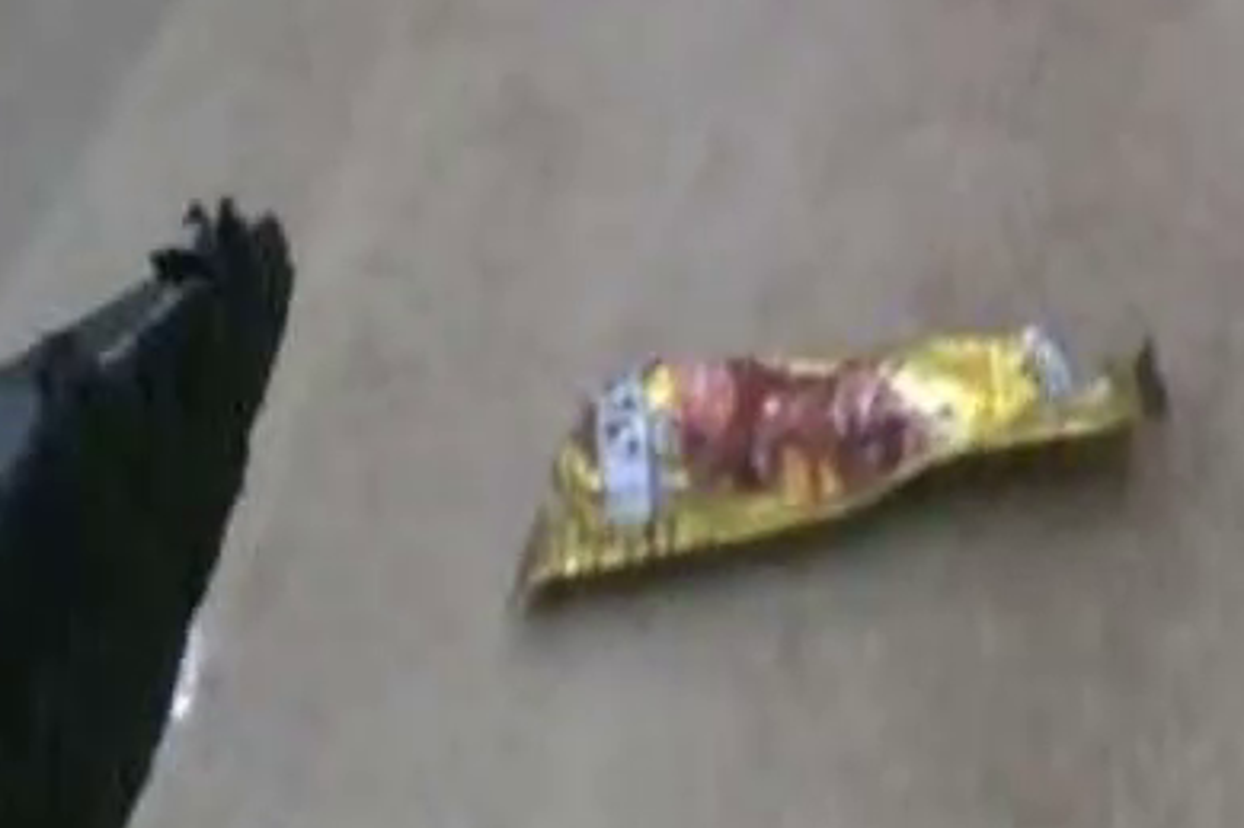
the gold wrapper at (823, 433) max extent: 0.20 metres
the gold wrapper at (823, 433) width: 0.05 metres
